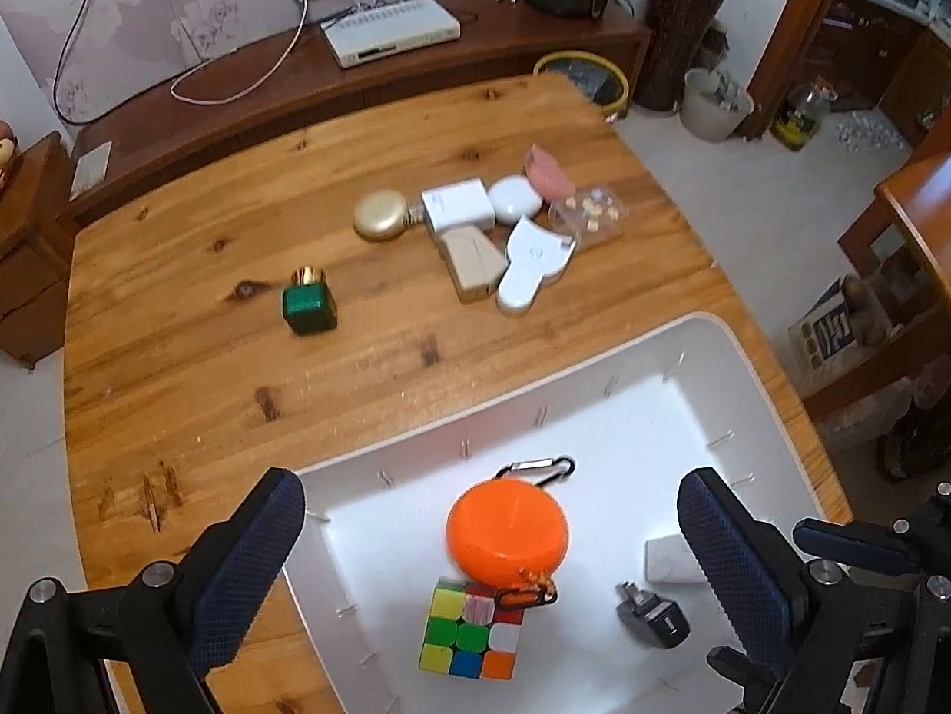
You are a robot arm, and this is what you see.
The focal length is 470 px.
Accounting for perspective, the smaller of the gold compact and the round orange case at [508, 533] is the gold compact.
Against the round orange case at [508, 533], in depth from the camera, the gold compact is farther.
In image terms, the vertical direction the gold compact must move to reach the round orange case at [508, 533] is down.
